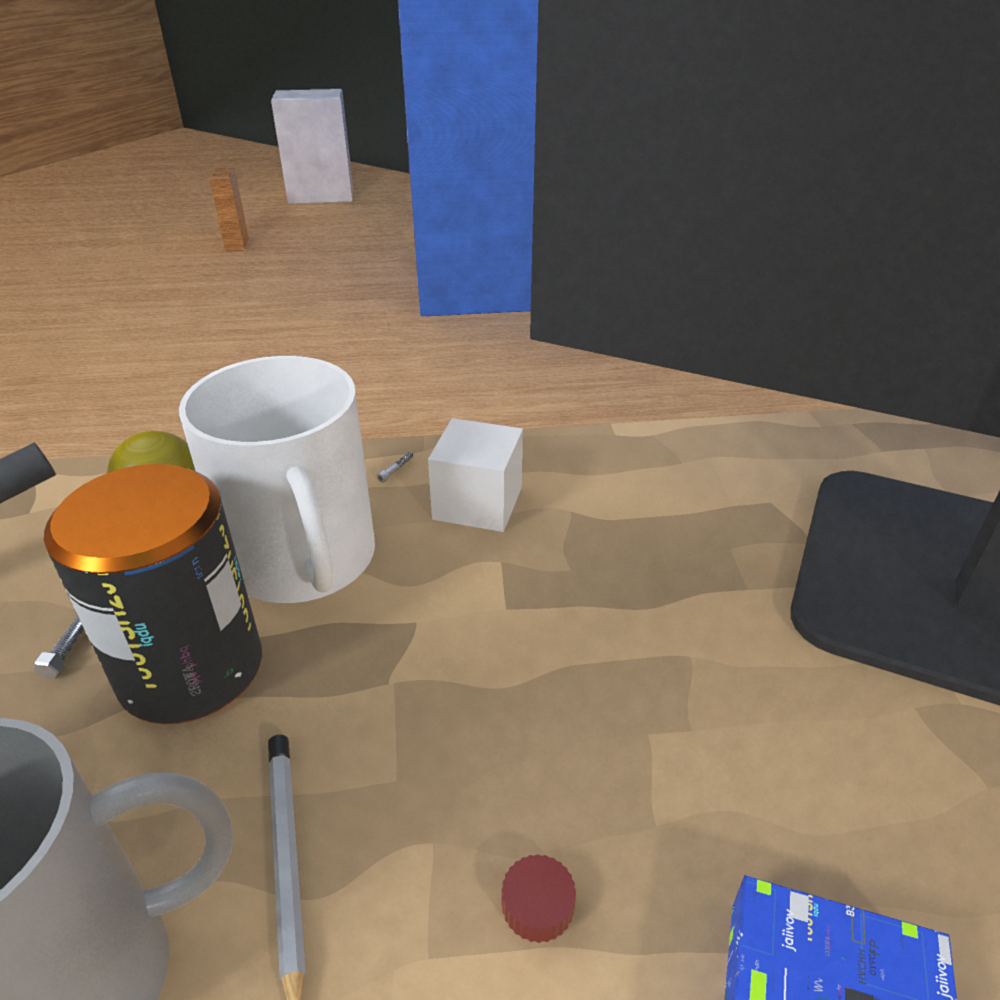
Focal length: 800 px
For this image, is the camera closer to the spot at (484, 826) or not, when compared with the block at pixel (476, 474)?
yes

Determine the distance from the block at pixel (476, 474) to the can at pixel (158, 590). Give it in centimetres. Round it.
20

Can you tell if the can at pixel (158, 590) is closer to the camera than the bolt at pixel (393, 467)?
yes

